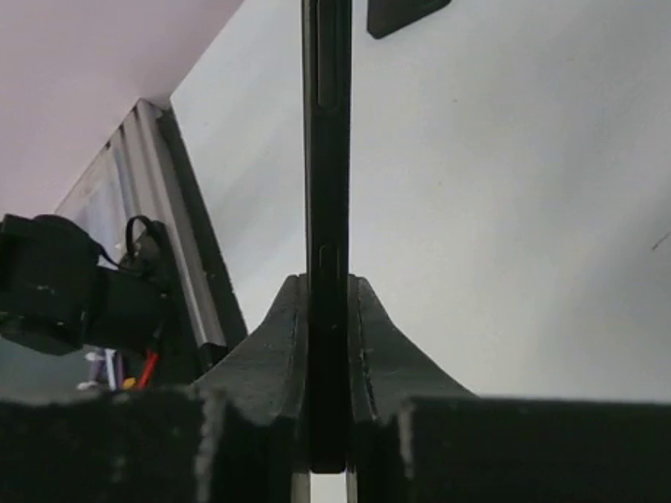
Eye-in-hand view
Q: Say the depth of the phone @ (328, 133). In m, please.
A: ~0.094 m.
Q: Say the depth of the point at (47, 131). In m, please.
A: ~0.669 m.
Q: Say the depth of the point at (298, 101). In m, please.
A: ~0.464 m.
